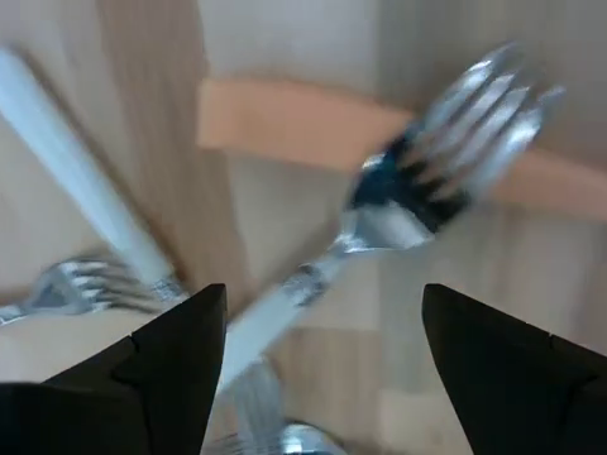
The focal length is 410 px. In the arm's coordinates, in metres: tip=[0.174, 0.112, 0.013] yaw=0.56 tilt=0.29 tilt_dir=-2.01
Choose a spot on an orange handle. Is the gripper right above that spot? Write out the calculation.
Orange handle: at (296, 127)
Where the gripper would land: (338, 255)
Error right in the image ≈ -0.012 m
Error up in the image ≈ 0.042 m
Image right, in the arm's axes = (cos(yaw), sin(yaw)) = (cos(0.56), sin(0.56)) = (0.847, 0.531)
Image up, in the arm's axes = (-sin(yaw), cos(yaw)) = (-0.531, 0.847)
Move = error right × image right + error up × image up = -0.012 × (0.847, 0.531) + 0.042 × (-0.531, 0.847) = (-0.032, 0.029) m
New position = tip + move = (0.174, 0.112) + (-0.032, 0.029) = (0.142, 0.141) m
Distance to move = √((-0.032)² + 0.029²) = 0.043 m
Lined up (within 0.02 m)? 0.043 ≥ 0.02, so no
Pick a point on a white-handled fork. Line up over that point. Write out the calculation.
White-handled fork: at (385, 221)
Where the gripper would land: (338, 255)
Error right in the image ≈ 0.014 m
Error up in the image ≈ 0.020 m
Image right, in the arm's axes = (cos(yaw), sin(yaw)) = (cos(0.56), sin(0.56)) = (0.847, 0.531)
Image up, in the arm's axes = (-sin(yaw), cos(yaw)) = (-0.531, 0.847)
Move = error right × image right + error up × image up = 0.014 × (0.847, 0.531) + 0.020 × (-0.531, 0.847) = (0.001, 0.024) m
New position = tip + move = (0.174, 0.112) + (0.001, 0.024) = (0.175, 0.136) m
Distance to move = √(0.001² + 0.024²) = 0.024 m
Lined up already (within 0.02 m)? 0.024 ≥ 0.02, so no
